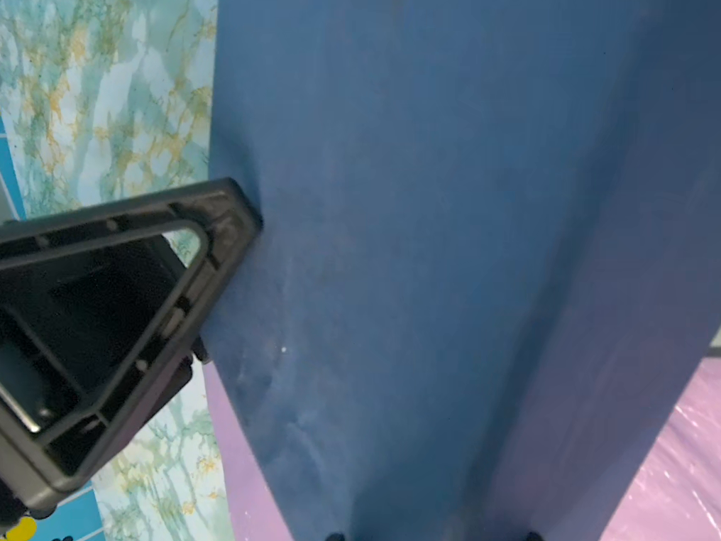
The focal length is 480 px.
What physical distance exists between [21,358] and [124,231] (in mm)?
40

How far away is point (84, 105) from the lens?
42.0 centimetres

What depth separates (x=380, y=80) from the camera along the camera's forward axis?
0.07 meters

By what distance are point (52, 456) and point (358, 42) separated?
4.75 inches

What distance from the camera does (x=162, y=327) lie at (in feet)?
0.44

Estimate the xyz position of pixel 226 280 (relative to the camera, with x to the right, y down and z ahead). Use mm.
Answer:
(-35, 3, 135)

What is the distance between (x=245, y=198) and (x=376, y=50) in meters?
0.07

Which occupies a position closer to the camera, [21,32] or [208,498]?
[208,498]

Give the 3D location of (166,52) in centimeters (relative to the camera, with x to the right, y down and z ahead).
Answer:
(-11.4, -12.4, 31.4)

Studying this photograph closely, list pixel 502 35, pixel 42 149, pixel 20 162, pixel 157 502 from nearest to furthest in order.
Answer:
pixel 502 35 → pixel 157 502 → pixel 42 149 → pixel 20 162

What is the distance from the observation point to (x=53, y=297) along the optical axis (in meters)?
0.14

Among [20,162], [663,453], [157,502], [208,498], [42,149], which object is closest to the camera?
[663,453]

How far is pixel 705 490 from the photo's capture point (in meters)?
0.13

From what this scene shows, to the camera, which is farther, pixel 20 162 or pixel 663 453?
pixel 20 162

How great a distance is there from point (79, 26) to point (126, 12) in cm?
8.4

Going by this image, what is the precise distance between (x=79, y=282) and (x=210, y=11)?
17.8cm

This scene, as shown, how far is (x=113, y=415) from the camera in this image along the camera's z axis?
5.29 inches

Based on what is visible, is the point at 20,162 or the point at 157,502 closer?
the point at 157,502

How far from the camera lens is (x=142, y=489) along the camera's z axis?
0.49 m

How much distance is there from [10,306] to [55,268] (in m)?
0.02

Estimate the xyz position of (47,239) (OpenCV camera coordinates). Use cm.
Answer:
(-7.5, -0.7, 12.9)

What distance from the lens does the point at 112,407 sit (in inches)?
5.32

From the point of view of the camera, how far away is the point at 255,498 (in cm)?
32.8
